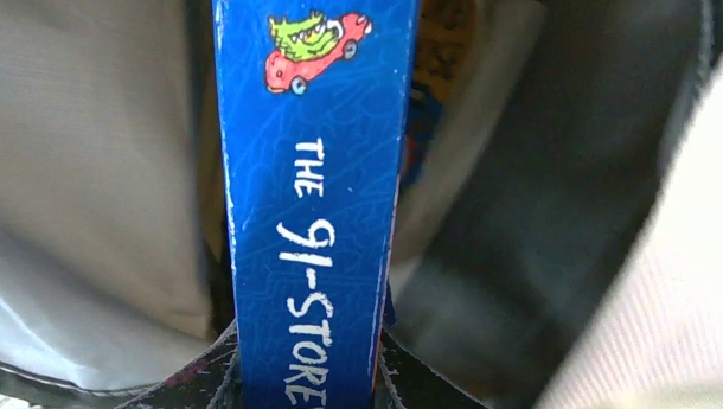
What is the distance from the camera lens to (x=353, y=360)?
3.24 inches

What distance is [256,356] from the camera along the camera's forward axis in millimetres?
83

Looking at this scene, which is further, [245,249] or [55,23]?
[55,23]

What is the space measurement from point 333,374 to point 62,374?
14.9cm

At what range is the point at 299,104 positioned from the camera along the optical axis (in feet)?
0.221

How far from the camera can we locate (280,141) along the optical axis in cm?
6.9

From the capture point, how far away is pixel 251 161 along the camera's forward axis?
0.232 ft

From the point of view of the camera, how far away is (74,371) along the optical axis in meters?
0.179

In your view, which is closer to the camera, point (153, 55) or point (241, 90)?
point (241, 90)

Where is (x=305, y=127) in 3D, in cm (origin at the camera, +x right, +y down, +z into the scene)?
(-0.8, -1.0, 6.9)

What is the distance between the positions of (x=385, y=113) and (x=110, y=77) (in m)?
0.112

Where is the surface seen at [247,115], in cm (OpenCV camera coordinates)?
(-1.5, -1.2, 6.8)

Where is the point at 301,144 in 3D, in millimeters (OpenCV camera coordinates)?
(-8, -8, 69)

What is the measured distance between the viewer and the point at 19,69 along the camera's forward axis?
0.449 feet

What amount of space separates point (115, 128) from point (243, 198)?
9.9 cm

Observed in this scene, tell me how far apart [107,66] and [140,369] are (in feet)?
0.363

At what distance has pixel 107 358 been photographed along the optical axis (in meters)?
0.179

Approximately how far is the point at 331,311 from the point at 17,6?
4.80 inches

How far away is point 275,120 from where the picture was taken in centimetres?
6.8

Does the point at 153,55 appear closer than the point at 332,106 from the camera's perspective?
No
